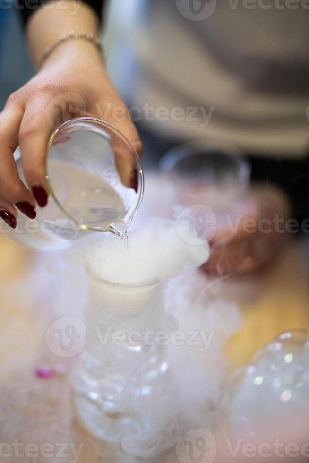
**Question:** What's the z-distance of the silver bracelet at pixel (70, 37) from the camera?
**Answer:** Somewhere near 544 mm.

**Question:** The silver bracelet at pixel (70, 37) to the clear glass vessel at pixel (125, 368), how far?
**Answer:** Roughly 272 mm.

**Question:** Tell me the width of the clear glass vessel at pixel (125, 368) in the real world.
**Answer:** It measures about 72 mm.

